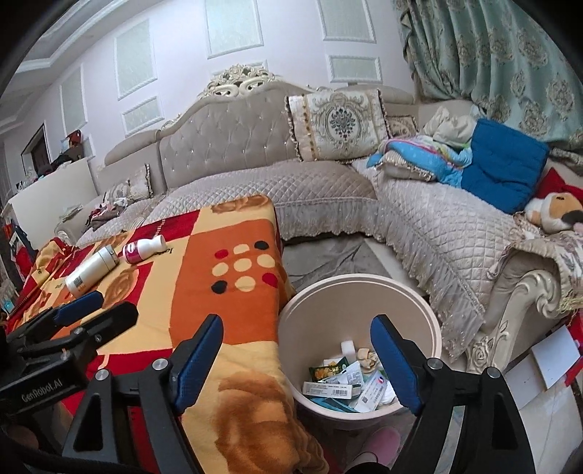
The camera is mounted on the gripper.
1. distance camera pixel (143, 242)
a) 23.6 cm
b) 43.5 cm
b)
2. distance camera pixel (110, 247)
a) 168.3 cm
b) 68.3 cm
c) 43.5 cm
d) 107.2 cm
c)
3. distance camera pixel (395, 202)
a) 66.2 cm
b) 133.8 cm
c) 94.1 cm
c)
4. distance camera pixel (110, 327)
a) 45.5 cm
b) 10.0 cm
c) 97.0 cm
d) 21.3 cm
b)
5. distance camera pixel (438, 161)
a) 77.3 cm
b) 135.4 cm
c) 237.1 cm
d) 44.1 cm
a)
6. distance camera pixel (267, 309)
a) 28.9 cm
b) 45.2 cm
a)
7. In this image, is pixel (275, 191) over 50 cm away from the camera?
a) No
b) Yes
b)
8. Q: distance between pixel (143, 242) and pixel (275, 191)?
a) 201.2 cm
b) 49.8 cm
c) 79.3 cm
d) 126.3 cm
c)
